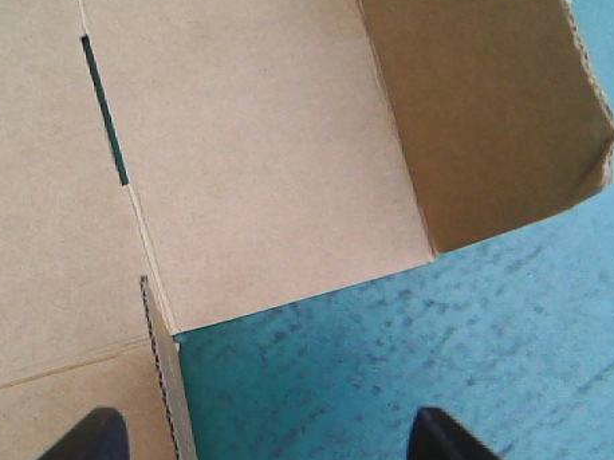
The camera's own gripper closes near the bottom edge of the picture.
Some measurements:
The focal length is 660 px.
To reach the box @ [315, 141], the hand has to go right.
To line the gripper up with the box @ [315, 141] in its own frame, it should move 20 mm to the right and 35 mm up.
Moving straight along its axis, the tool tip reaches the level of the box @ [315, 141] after 145 mm.
